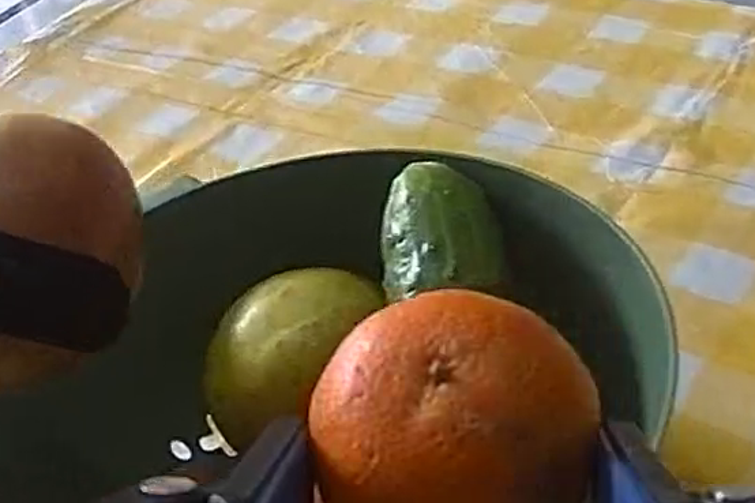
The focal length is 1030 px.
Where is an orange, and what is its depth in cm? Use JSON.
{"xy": [451, 413], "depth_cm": 13.5}
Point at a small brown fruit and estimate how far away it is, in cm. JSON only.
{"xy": [42, 179], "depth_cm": 20.1}
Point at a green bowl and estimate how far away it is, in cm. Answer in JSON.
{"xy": [34, 455], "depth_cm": 28.3}
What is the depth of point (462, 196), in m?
0.307
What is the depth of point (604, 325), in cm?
29.3
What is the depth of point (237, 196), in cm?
33.8
